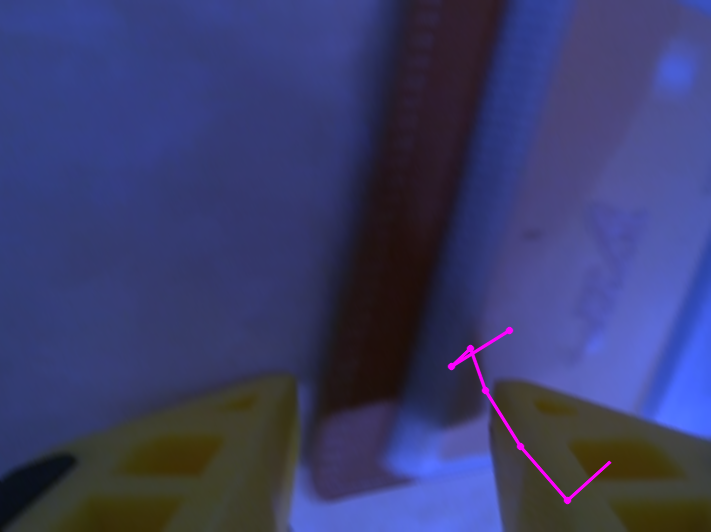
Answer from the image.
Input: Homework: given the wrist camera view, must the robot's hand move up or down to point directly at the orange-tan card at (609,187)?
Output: up
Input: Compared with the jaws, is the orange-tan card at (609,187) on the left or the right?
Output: right
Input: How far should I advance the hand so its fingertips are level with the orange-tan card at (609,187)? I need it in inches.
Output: 0.7 in
